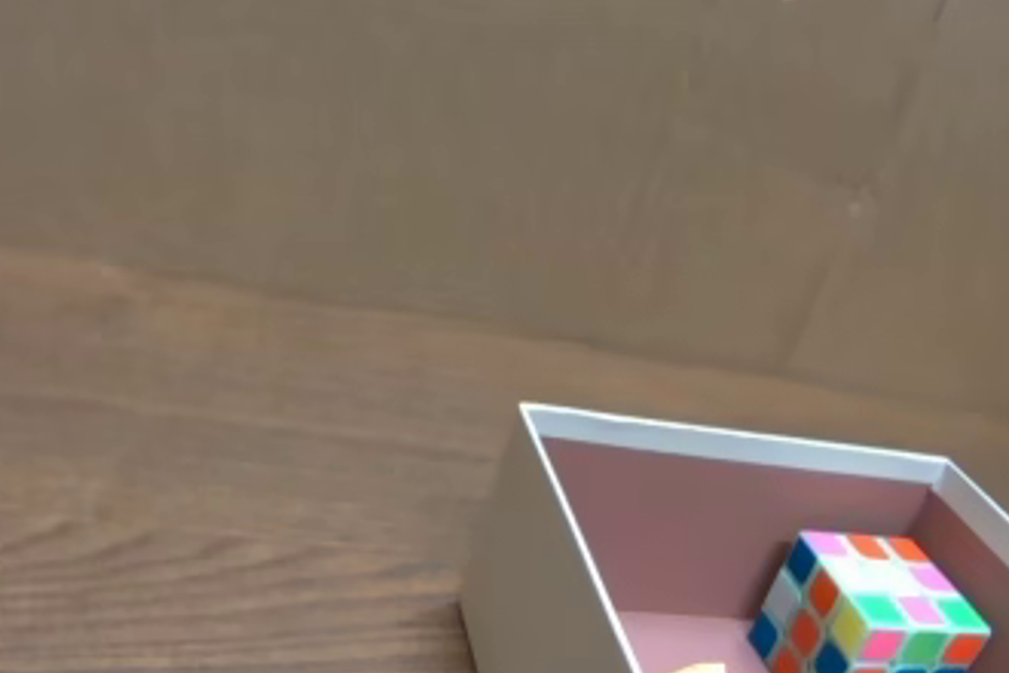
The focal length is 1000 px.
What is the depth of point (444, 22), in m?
0.53
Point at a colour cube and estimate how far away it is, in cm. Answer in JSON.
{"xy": [869, 619], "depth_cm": 35.5}
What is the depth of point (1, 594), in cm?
33.3
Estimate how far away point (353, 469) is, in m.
0.46
